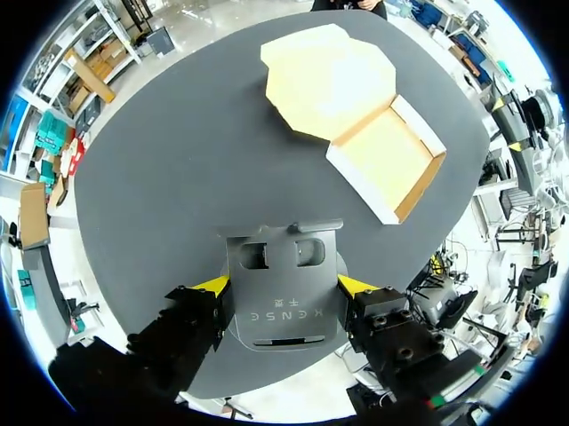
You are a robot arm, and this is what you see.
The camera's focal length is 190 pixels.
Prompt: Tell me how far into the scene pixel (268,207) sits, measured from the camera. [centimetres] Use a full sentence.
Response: The camera is separated from pixel (268,207) by 26.5 cm.

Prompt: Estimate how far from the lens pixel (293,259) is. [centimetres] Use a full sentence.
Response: In camera coordinates, pixel (293,259) has a depth of 9.7 cm.

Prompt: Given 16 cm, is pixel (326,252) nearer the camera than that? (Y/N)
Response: Y

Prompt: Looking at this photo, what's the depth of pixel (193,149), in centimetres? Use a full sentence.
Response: Measured from the camera, pixel (193,149) is 27.2 cm away.

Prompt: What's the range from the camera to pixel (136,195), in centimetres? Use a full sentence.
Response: Pixel (136,195) sits 26.1 cm from the camera.

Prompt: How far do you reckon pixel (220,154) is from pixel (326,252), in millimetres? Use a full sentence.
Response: In the real scene, pixel (220,154) and pixel (326,252) are separated by 239 mm, point to point.

